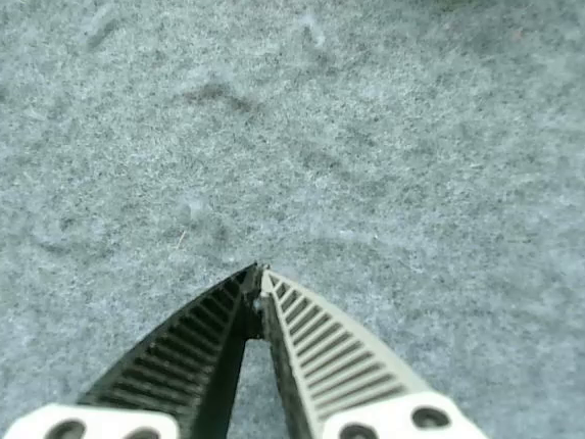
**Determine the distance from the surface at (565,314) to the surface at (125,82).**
Around 149 millimetres.

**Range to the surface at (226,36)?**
Around 146 millimetres.

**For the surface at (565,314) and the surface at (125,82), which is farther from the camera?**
The surface at (125,82).

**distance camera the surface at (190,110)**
Around 146 millimetres.

